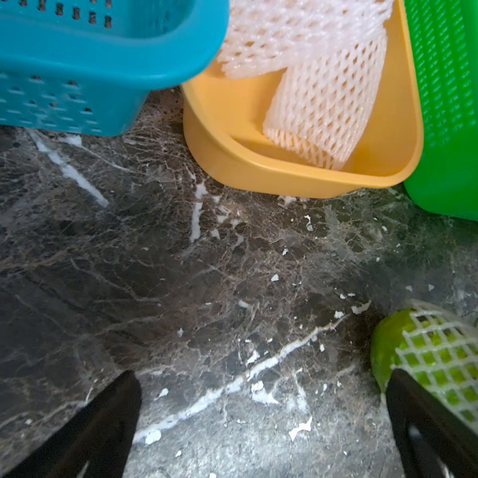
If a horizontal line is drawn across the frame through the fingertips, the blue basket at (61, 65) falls above it.
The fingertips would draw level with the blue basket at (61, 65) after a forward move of 0.6 inches.
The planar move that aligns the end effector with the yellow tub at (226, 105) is 1.0 inches to the left and 3.0 inches up.
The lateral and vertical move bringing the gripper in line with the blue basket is 2.0 inches to the left and 3.6 inches up.
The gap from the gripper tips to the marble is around 3.5 inches.
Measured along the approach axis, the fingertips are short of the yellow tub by 6.2 inches.
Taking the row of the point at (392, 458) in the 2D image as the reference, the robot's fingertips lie above it.
